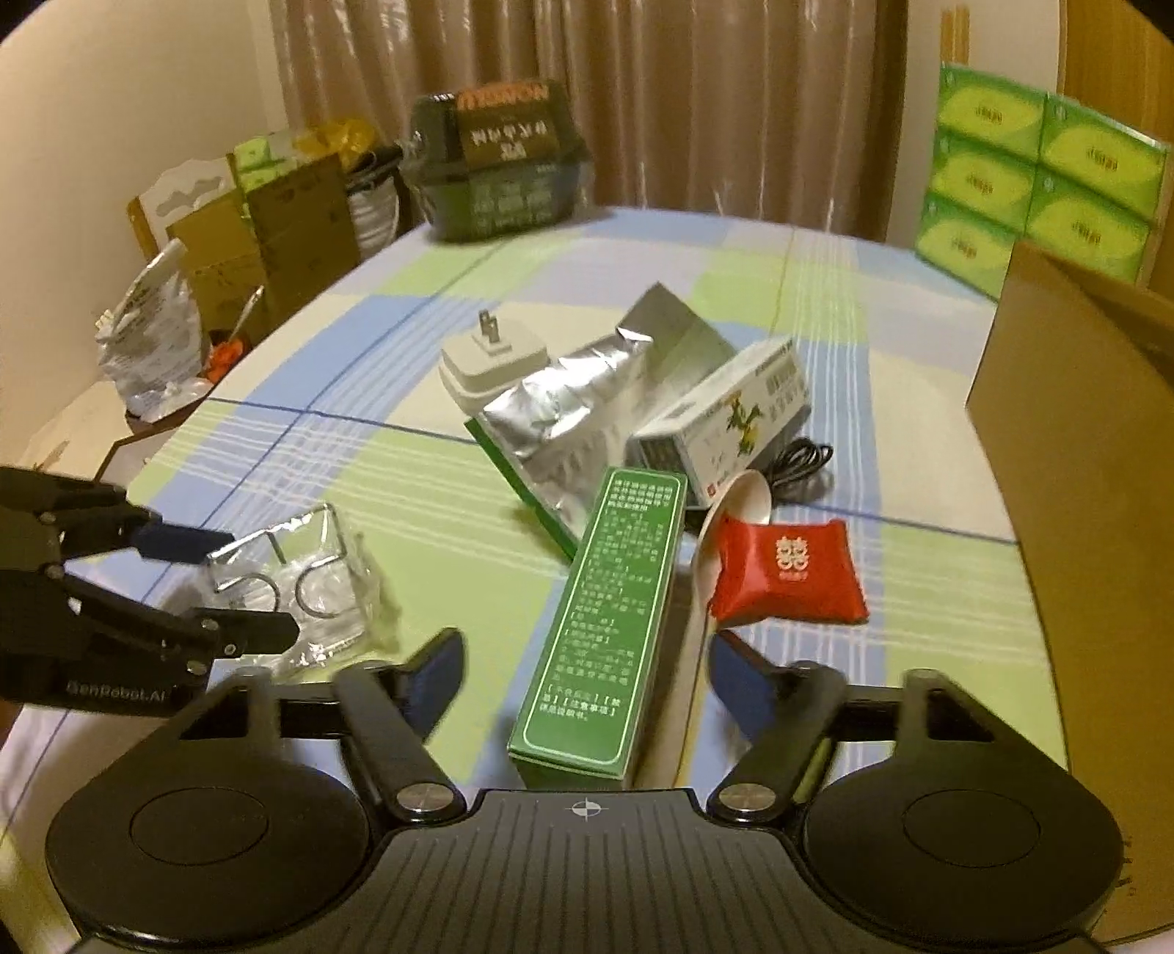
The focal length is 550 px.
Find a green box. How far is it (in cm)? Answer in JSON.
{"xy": [580, 720], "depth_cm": 13.5}
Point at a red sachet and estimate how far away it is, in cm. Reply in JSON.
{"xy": [784, 571], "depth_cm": 21.1}
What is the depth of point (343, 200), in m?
1.116
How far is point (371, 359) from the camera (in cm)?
38.4
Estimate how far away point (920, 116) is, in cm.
77.0
